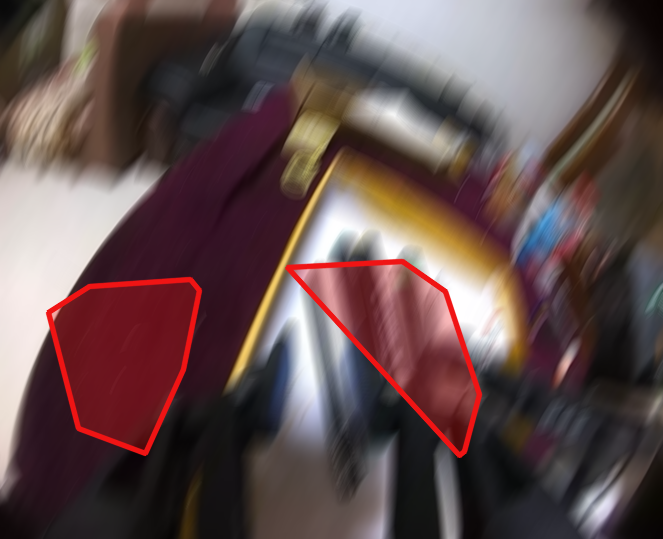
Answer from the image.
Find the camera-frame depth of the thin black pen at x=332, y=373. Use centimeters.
13.8 centimetres
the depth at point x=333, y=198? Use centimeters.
22.6 centimetres
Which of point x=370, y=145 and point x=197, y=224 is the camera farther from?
point x=370, y=145
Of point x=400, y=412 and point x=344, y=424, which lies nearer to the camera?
point x=400, y=412
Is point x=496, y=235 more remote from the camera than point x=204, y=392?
yes
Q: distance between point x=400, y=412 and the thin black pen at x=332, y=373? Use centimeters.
7.6 centimetres
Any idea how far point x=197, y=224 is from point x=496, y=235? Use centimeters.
48.8 centimetres
